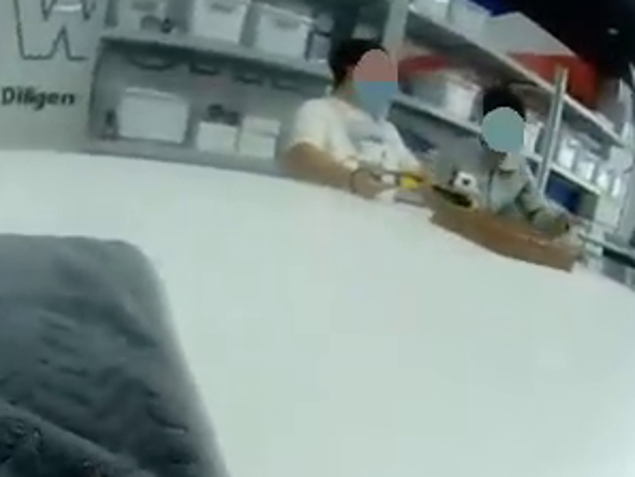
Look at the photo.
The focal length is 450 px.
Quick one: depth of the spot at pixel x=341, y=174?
Approx. 135.5 cm
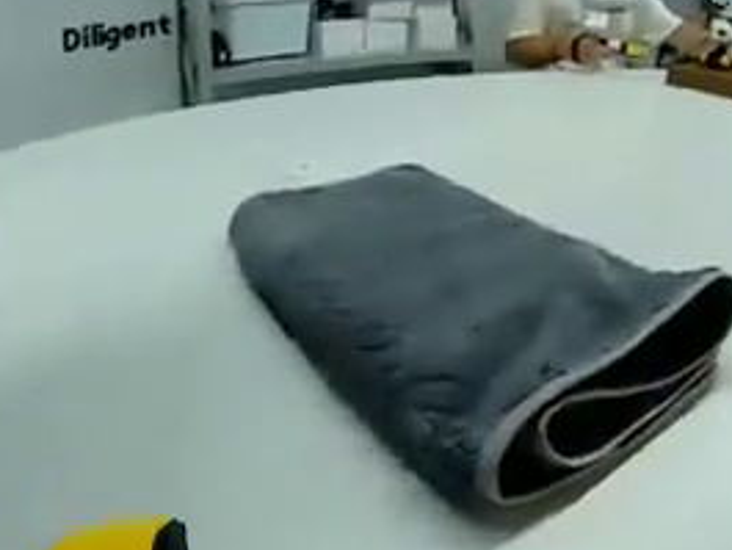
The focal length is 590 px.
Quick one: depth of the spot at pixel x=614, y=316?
Approx. 25.7 cm
